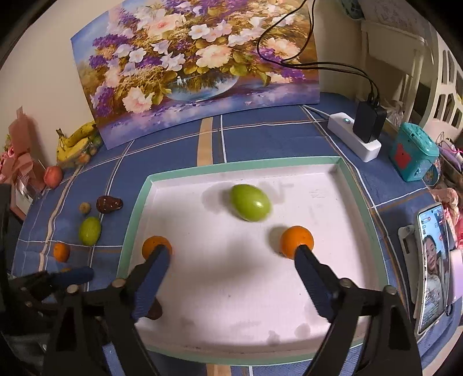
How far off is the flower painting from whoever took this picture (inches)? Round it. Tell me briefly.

12 in.

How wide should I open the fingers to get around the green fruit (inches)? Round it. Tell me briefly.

2 in

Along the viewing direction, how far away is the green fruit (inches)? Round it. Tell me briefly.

Maybe 8 in.

